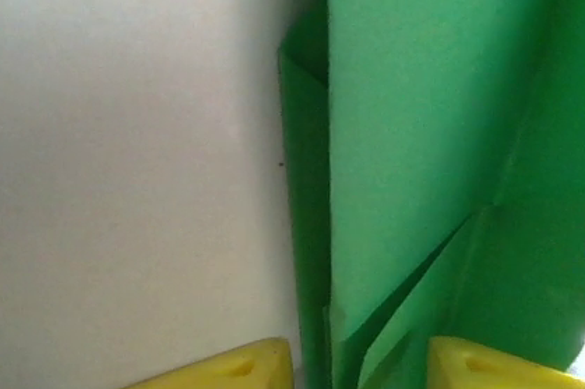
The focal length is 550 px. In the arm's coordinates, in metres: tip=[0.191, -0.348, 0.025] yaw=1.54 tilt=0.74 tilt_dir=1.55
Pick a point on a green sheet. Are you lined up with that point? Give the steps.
Green sheet: at (499, 105)
Going straight down, the gripper lands at: (359, 365)
Offset right in the picture ≈ 0.028 m
Offset up in the picture ≈ 0.041 m
Picture right, in the arm's axes = (cos(yaw), sin(yaw)) = (cos(1.54), sin(1.54)) = (0.031, 1.000)
Picture up, in the arm's axes = (-sin(yaw), cos(yaw)) = (-1.000, 0.031)
Move = offset right × picture right + offset up × picture up = 0.028 × (0.031, 1.000) + 0.041 × (-1.000, 0.031) = (-0.040, 0.029) m
New position = tip + move = (0.191, -0.348) + (-0.040, 0.029) = (0.151, -0.319) m
Length of the move = √((-0.040)² + 0.029²) = 0.049 m
Lined up (within 0.02 m)? 0.049 ≥ 0.02, so no
